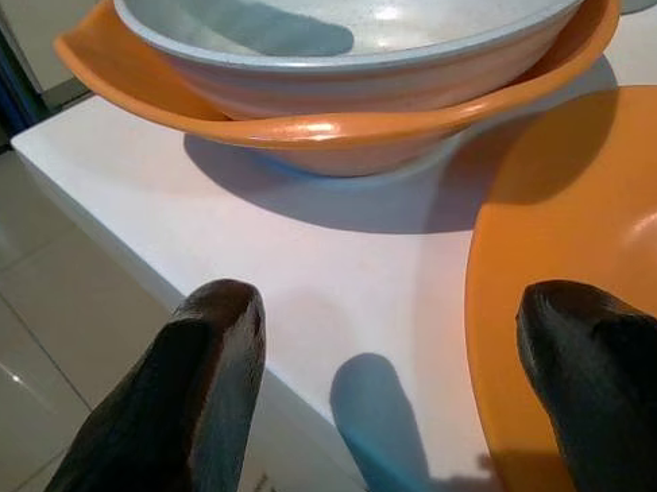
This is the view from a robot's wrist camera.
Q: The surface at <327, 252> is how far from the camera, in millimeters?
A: 189
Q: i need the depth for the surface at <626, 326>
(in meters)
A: 0.075
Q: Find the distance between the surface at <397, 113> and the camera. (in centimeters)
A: 13.8
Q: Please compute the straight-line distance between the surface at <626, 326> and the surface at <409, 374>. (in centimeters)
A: 8.3
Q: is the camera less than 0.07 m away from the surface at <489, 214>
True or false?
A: false
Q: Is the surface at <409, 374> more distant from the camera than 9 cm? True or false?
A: true
